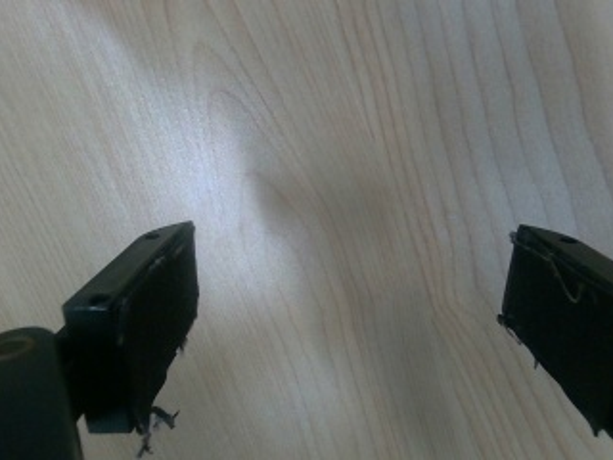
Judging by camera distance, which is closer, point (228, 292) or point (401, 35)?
point (401, 35)

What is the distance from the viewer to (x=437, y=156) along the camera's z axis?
0.462ft

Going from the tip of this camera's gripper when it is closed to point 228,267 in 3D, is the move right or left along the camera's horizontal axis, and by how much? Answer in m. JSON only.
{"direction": "left", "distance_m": 0.038}

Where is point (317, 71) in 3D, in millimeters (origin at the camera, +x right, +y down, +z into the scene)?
(3, -52, 137)

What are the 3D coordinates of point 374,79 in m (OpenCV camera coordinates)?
(0.022, -0.049, 0.136)

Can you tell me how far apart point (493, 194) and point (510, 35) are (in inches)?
2.02

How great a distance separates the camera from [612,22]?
0.425ft

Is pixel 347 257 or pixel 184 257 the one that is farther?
pixel 347 257

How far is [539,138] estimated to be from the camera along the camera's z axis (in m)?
0.14

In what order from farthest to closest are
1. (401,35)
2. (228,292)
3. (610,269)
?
(228,292) > (401,35) > (610,269)

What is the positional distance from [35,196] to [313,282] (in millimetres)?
104

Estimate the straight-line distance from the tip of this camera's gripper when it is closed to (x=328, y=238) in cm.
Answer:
3.7

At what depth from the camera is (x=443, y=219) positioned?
0.15 metres

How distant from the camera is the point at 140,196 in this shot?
14.8cm

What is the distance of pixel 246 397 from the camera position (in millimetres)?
163

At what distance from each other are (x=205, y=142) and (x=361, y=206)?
58 mm

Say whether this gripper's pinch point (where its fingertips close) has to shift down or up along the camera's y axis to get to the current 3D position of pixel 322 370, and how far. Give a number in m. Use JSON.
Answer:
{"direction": "down", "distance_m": 0.048}

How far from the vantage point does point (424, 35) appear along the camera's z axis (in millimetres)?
133

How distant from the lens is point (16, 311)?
6.25 inches

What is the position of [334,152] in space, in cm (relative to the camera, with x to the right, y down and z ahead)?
(0.9, -2.6, 14.2)

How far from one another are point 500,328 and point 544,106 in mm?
80

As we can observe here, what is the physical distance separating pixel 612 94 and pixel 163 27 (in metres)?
0.15

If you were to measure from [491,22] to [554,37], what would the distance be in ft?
0.07

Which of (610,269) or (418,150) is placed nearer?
(610,269)

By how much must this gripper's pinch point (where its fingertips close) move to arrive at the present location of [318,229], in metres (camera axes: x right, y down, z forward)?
(-0.005, -0.007, 0.036)

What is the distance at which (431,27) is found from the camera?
13.2 cm

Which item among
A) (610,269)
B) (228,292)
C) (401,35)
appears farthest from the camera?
(228,292)
